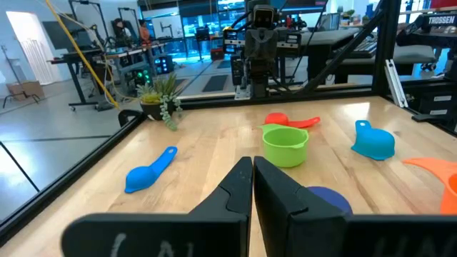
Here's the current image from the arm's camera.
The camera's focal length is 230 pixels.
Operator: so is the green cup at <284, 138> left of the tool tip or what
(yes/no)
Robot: No.
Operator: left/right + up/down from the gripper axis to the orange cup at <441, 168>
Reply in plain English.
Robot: The sideways and vertical offset from the gripper's axis to the orange cup at <441, 168> is 24.3 centimetres right and 8.1 centimetres down.
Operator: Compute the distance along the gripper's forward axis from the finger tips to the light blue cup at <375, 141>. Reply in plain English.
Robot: The approach depth from the fingertips to the light blue cup at <375, 141> is about 27.2 centimetres.
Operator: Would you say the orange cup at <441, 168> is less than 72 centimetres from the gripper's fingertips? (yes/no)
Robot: Yes.
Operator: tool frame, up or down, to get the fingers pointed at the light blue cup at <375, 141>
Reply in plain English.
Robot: In the end effector's frame, pointing straight at the light blue cup at <375, 141> requires the gripper to move down.
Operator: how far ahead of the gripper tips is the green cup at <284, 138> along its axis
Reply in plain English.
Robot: The gripper's remaining advance to be level with the green cup at <284, 138> is 30.8 centimetres.
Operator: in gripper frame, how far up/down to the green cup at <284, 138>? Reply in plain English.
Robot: For the arm to point straight at the green cup at <284, 138>, its up/down shift in the gripper's own frame is 10.7 centimetres down.
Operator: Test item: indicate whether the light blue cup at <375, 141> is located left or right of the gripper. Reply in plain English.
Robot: To center on the light blue cup at <375, 141>, the arm must translate right.
